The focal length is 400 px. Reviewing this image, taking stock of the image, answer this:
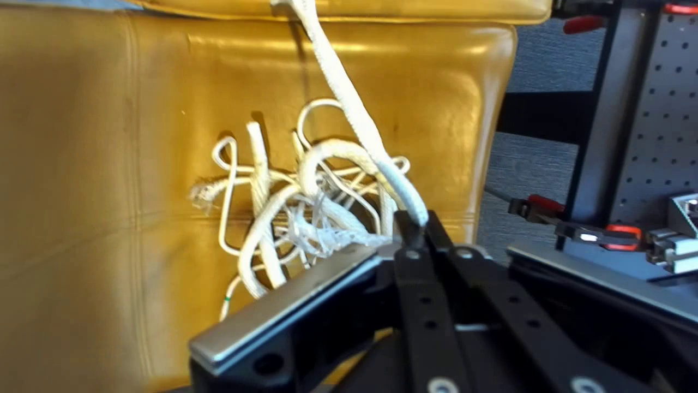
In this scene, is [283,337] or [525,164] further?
[525,164]

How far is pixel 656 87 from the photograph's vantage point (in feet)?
1.486

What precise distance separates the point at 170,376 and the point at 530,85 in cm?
115.7

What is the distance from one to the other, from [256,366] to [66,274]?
36.1cm

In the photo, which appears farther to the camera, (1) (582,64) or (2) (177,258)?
(1) (582,64)

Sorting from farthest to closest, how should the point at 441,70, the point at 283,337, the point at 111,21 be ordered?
the point at 441,70 > the point at 111,21 > the point at 283,337

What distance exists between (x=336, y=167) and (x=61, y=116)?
0.258 metres

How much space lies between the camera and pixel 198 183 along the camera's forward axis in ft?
1.444

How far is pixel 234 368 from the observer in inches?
3.23

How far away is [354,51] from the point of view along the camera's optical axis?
41.8 centimetres

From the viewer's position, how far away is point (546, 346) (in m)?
0.084

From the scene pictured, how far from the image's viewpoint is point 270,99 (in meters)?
0.426

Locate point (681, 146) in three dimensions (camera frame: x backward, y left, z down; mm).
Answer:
(-476, -397, -60)

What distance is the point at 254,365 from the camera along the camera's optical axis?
3.29 inches

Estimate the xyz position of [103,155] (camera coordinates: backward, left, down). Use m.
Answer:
(-0.375, 0.229, -0.038)

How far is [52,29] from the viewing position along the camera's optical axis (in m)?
0.300

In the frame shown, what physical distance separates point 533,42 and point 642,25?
78.5 cm

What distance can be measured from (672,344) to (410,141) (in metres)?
0.373

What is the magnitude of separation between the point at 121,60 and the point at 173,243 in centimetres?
19.7

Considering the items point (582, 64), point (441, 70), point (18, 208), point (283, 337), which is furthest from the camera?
point (582, 64)

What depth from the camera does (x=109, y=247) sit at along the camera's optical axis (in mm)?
406

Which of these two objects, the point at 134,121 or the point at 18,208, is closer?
the point at 18,208

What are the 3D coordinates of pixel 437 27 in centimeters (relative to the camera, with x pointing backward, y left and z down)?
(-41.5, -9.3, -17.6)
